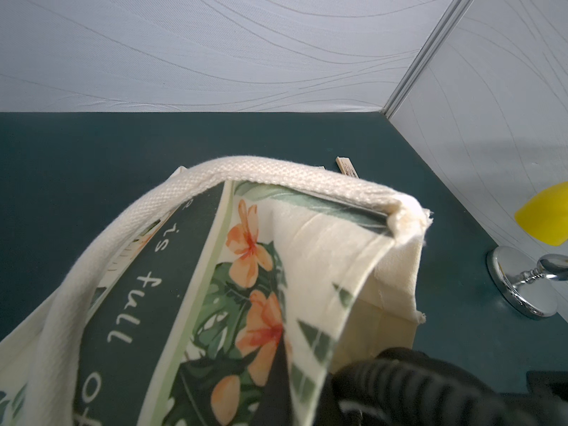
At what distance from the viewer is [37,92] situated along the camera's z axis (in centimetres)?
38.5

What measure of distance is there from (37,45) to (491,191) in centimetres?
92.1

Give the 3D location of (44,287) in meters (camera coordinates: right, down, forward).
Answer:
(-0.265, 0.077, 0.279)

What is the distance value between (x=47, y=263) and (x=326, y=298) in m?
0.362

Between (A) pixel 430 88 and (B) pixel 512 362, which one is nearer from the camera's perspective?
(B) pixel 512 362

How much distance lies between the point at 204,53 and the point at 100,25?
5.77 inches

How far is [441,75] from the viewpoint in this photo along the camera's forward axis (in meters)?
0.629

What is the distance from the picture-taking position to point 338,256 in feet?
0.260

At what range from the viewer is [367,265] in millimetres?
75

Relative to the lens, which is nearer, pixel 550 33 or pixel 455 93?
pixel 550 33

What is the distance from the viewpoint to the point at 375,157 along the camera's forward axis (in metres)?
0.611

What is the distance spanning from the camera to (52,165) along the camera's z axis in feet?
1.172

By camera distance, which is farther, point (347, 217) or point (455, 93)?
point (455, 93)

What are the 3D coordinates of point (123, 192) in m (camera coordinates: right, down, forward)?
(-0.237, -0.029, 0.365)

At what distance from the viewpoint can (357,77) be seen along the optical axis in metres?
0.618

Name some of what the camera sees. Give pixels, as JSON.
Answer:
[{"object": "cream canvas floral tote bag", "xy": [193, 279]}]

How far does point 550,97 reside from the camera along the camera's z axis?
460mm

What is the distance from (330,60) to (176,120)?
36.6cm
